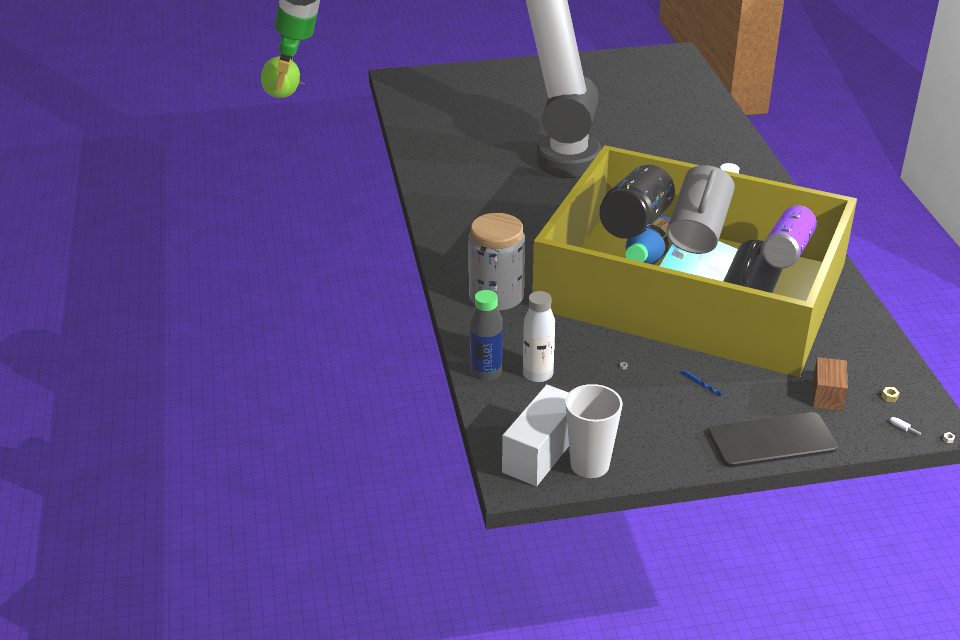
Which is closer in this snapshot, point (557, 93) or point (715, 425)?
point (715, 425)

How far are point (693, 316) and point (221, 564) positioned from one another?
3.593 feet

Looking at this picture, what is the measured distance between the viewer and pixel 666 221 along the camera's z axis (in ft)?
6.644

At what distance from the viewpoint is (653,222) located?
1.959 metres

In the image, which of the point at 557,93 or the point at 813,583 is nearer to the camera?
the point at 557,93

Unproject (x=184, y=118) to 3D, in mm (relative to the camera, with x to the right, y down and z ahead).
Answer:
(-861, -587, 3841)

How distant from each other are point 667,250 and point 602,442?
0.471 metres

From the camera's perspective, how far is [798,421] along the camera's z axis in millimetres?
1741

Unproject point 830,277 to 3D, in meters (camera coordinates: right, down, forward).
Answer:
(0.501, -0.061, 1.886)

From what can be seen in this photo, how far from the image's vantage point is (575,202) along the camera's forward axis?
1991mm

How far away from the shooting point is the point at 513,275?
1915 mm

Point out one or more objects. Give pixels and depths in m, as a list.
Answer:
- jar (497, 258): 1.888 m
- cup (592, 428): 1.606 m

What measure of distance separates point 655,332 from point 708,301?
0.103 m

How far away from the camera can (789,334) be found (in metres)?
1.794

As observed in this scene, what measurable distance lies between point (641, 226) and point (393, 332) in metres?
1.207

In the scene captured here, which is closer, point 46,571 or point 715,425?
point 715,425

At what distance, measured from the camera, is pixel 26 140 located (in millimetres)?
3741

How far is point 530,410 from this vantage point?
65.92 inches
